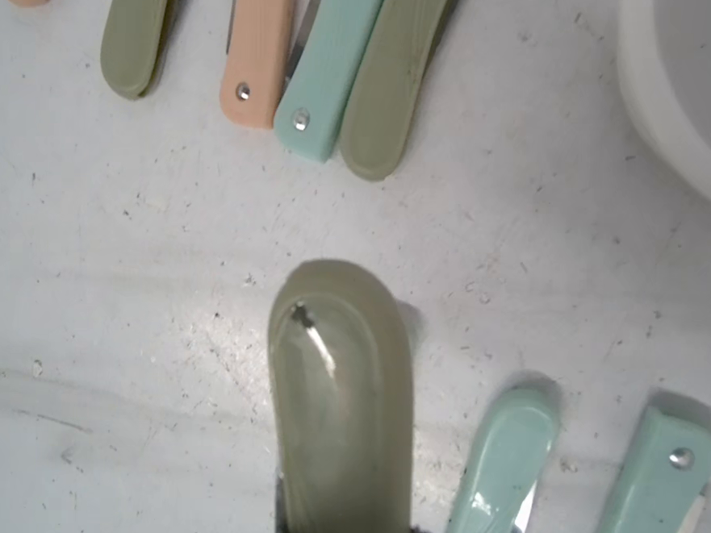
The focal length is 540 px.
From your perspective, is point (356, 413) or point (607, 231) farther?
point (607, 231)

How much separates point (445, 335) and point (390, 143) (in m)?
0.066

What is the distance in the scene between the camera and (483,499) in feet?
0.618

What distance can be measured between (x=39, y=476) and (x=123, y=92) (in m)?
0.169

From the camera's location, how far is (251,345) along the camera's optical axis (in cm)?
21.4

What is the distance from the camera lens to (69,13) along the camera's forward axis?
0.217 meters

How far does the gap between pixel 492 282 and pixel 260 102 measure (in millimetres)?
101

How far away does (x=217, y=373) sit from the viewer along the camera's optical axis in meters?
0.219

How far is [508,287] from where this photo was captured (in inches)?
7.32

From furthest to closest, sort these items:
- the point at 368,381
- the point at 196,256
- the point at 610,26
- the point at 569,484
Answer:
the point at 196,256 > the point at 569,484 > the point at 610,26 > the point at 368,381

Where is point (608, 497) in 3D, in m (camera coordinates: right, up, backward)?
(0.085, -0.073, -0.185)

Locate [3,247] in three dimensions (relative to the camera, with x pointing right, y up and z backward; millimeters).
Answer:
(-156, 8, -240)

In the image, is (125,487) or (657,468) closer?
(657,468)

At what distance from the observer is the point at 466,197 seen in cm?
18.6

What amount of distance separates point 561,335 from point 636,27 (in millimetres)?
93

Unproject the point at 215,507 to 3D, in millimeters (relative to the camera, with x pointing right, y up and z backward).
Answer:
(-58, -94, -227)

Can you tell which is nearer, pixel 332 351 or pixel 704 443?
pixel 332 351

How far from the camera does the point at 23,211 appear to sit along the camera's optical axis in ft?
0.772

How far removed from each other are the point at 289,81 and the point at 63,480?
19.5 centimetres

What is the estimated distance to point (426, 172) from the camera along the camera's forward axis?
18.9cm

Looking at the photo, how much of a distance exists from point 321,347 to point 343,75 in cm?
12.0

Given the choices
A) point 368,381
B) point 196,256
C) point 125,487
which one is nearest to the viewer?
point 368,381

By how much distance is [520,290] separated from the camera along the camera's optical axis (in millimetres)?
185
